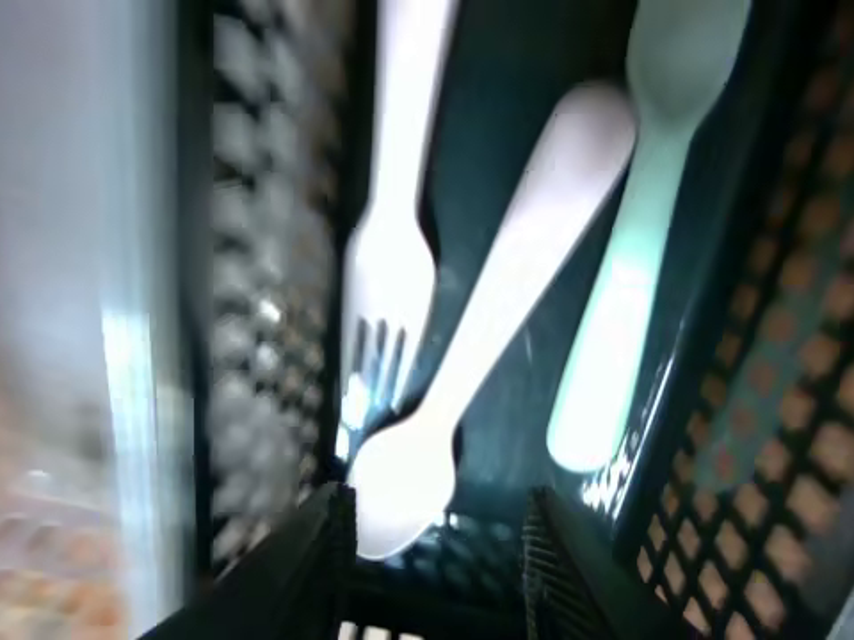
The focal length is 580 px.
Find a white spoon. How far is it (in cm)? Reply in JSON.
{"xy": [402, 473], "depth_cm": 18.0}
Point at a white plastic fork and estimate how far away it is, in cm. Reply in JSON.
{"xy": [392, 272], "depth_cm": 15.7}
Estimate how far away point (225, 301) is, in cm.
10.0
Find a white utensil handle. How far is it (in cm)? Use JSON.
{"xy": [580, 152], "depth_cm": 14.1}
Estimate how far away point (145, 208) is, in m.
0.080
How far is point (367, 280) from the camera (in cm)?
15.9
